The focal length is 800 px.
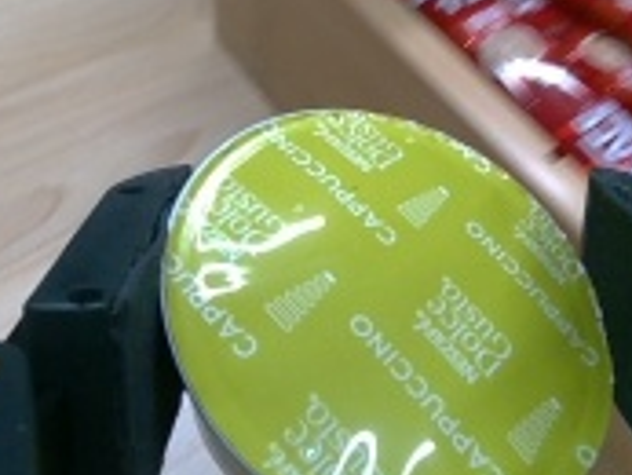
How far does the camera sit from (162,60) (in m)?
0.295

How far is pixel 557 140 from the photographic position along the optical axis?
7.39 inches

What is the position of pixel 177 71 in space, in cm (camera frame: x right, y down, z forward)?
(-5.2, -6.2, 29.3)

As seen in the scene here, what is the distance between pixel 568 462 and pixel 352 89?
171mm

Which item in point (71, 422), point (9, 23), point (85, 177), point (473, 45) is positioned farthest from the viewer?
point (9, 23)

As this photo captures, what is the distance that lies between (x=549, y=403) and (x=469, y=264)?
0.015 metres

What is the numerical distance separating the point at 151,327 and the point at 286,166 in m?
0.022

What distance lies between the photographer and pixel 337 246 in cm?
7.9

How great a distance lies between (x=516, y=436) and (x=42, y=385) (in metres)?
0.042

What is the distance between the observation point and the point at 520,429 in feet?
0.241

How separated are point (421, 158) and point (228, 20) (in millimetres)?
216

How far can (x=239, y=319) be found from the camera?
2.86 inches

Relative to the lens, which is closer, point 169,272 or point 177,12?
point 169,272

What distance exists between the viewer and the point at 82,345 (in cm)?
6.6

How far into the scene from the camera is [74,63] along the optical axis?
11.42 inches

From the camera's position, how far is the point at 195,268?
0.244 feet

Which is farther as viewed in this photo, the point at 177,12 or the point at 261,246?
the point at 177,12

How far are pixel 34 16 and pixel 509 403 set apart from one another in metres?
0.281

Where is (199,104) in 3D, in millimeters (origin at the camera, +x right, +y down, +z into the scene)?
(-42, -48, 284)

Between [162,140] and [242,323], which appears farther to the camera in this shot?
[162,140]

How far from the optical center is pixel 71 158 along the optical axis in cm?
26.4

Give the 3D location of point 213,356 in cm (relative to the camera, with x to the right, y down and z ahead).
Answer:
(-0.9, 1.0, 7.1)

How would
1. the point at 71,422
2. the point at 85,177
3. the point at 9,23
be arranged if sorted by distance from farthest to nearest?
1. the point at 9,23
2. the point at 85,177
3. the point at 71,422
